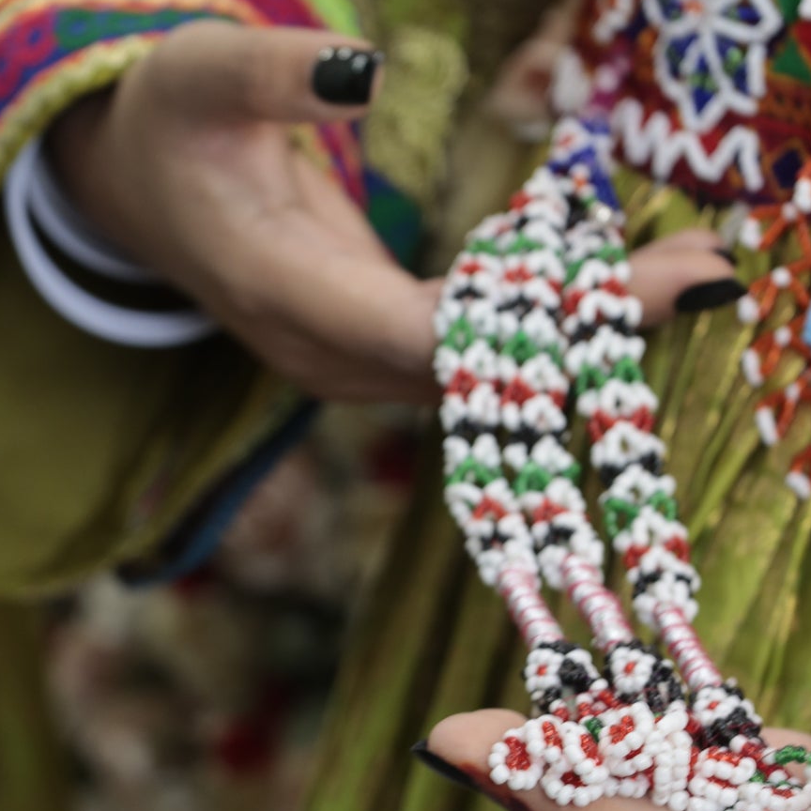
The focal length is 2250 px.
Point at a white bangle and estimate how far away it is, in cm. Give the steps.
Position in the image: (73, 295)
Edges: (3, 205), (179, 346)
Size in pixels = √((179 − 3)² + (346 − 205)²) = 226 px
Real size ≈ 5.9 cm
Depth = focal length × real size ÷ size in pixels = 2250 × 5.9 ÷ 226 = 58.7 cm
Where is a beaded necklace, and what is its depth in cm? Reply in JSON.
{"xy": [544, 532], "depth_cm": 48.6}
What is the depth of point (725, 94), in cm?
52.8
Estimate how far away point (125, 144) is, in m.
0.53
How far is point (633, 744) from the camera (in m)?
0.43
